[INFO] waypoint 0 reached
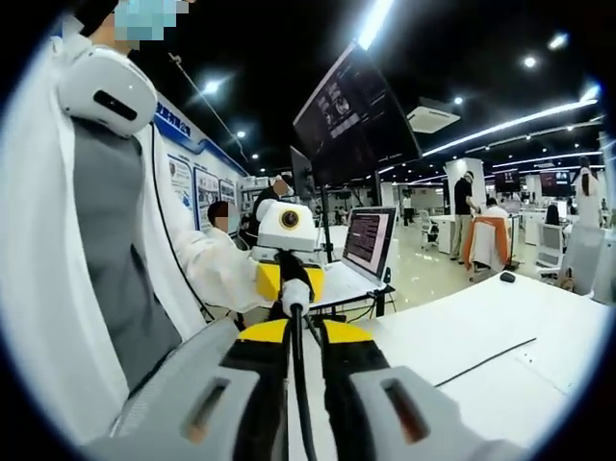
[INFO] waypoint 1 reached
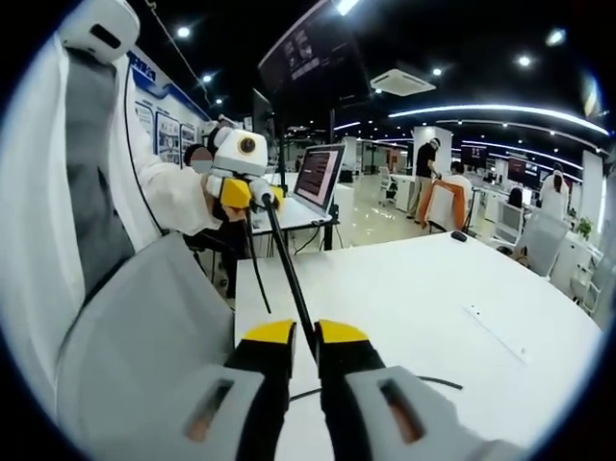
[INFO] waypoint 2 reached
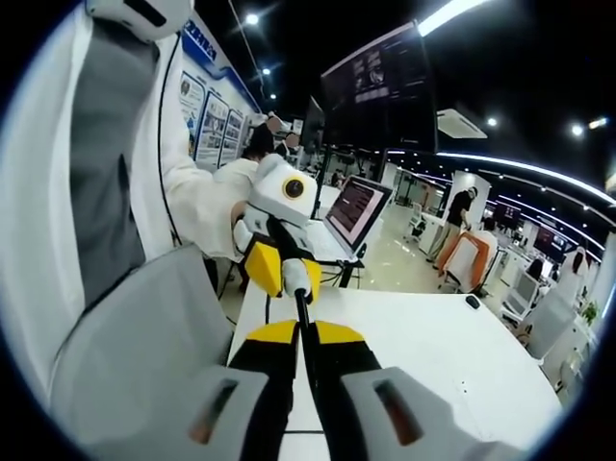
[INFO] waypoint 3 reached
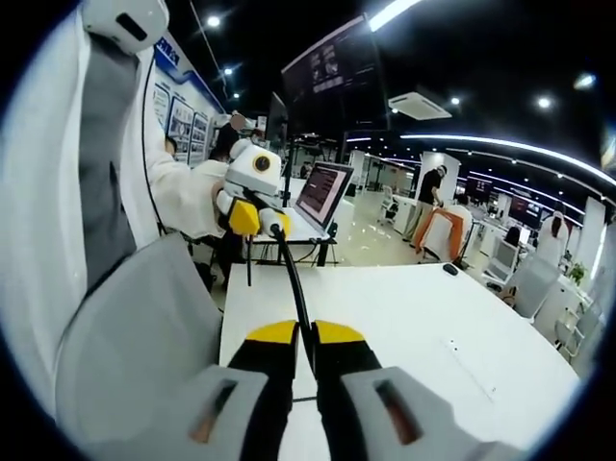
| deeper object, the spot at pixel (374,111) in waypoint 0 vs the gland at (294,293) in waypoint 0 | The spot at pixel (374,111) in waypoint 0 |
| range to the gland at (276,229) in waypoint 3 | 18.5 centimeters |
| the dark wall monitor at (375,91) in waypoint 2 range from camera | 47.7 centimeters |
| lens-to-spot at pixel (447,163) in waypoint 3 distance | 486.6 centimeters |
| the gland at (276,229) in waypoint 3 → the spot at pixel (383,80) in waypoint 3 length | 47.4 centimeters |
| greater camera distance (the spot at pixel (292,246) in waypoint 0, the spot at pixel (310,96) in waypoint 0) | The spot at pixel (310,96) in waypoint 0 |
